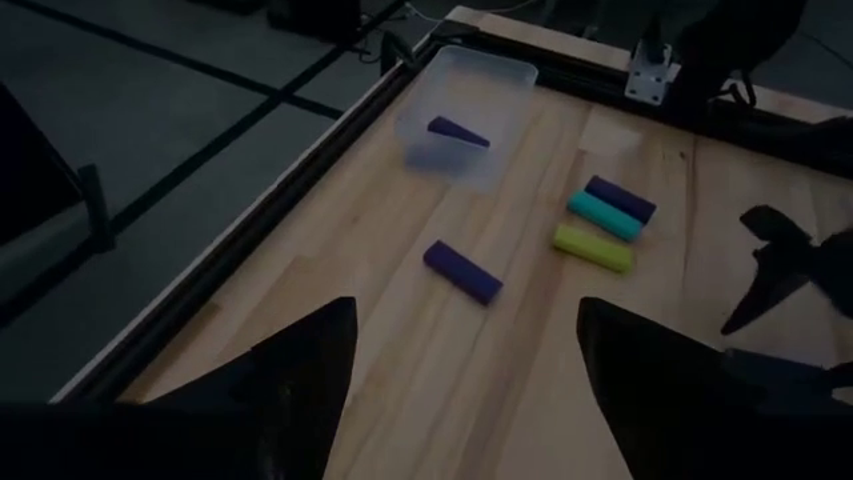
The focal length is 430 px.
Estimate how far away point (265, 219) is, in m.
0.419
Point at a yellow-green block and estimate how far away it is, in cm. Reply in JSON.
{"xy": [608, 254], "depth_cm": 42.2}
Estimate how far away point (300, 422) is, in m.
0.072
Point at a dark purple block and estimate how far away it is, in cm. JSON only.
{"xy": [457, 268], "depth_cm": 39.7}
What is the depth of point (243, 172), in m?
1.637
